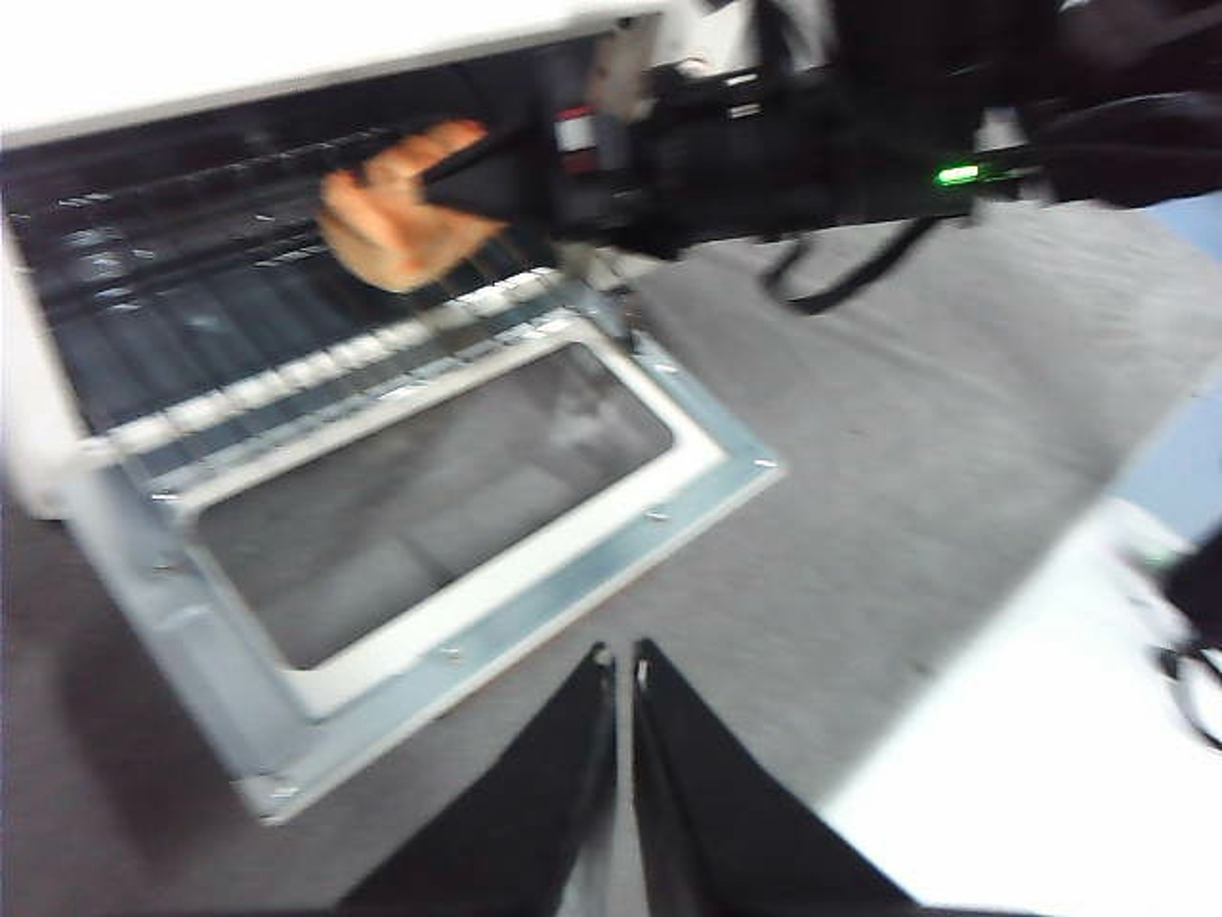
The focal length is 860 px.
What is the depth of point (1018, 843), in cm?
40.9
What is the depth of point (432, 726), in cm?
36.8
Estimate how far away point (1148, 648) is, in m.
0.505
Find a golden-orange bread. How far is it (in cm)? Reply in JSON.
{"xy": [396, 239], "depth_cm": 37.0}
